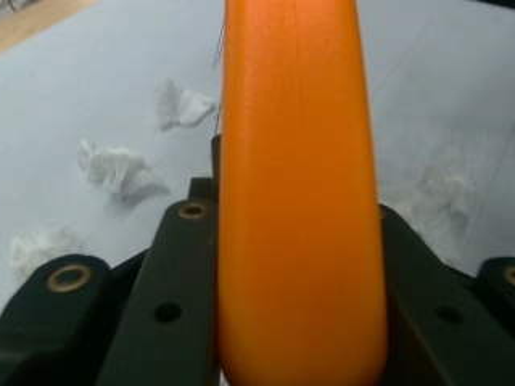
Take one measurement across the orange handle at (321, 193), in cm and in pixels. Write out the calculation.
True span: about 2.9 cm
Opposite edges: (221, 193), (375, 193)
Span in the image = 375 - 221 = 154 px
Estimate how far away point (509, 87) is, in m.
0.262
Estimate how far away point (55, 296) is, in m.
0.063
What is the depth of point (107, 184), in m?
0.212
